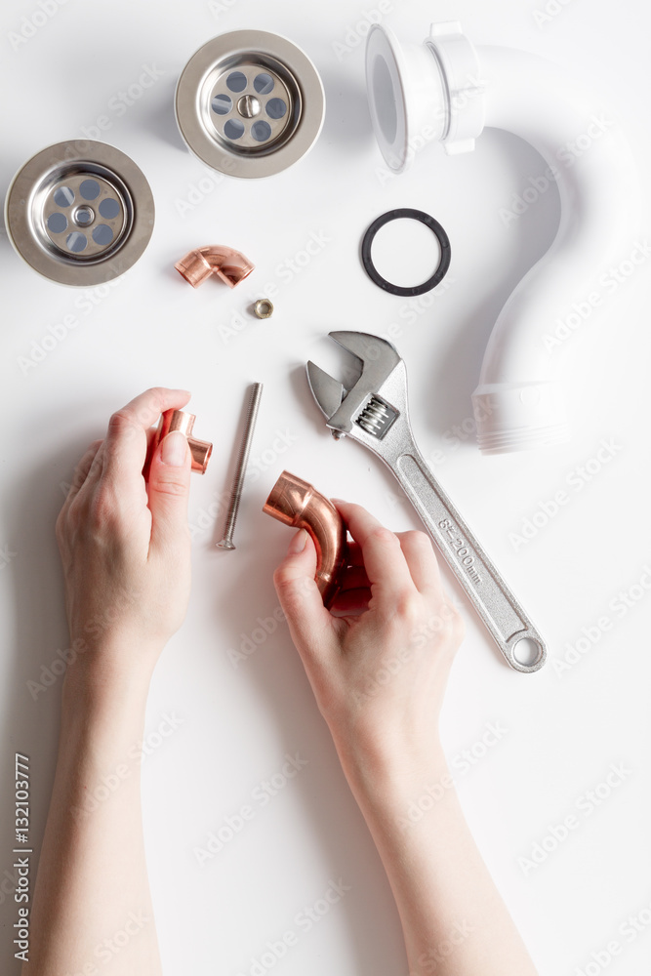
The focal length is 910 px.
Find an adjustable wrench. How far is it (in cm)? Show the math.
Position in the image: (419, 484)
Edges: (331, 332), (536, 669)
Size in the image = √((536 − 331)² + (669 − 332)²) = 394 px
Physical size ≈ 21.5 cm
Depth = focal length × physical size ÷ size in the image = 910 × 21.5 ÷ 394 = 49.7 cm
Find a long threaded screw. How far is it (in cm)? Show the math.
Position in the image: (242, 467)
Edges: (226, 549), (258, 383)
Size in the image = √((258 − 226)² + (549 − 383)²) = 169 px
Physical size ≈ 9.1 cm
Depth = focal length × physical size ÷ size in the image = 910 × 9.1 ÷ 169 = 49.0 cm
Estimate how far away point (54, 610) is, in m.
0.490
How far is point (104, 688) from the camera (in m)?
0.460
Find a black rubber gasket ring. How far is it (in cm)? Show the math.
Position in the image: (434, 231)
Edges: (362, 241), (449, 262)
Size in the image = √((449 − 362)² + (262 − 241)²) = 89 px
Physical size ≈ 4.9 cm
Depth = focal length × physical size ÷ size in the image = 910 × 4.9 ÷ 89 = 50.1 cm
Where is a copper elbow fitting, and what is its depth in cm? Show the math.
Position in the image: (316, 523)
Edges: (283, 471), (339, 588)
Size in the image = √((339 − 283)² + (588 − 471)²) = 130 px
Physical size ≈ 6.7 cm
Depth = focal length × physical size ÷ size in the image = 910 × 6.7 ÷ 130 = 46.9 cm
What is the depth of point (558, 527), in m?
0.515
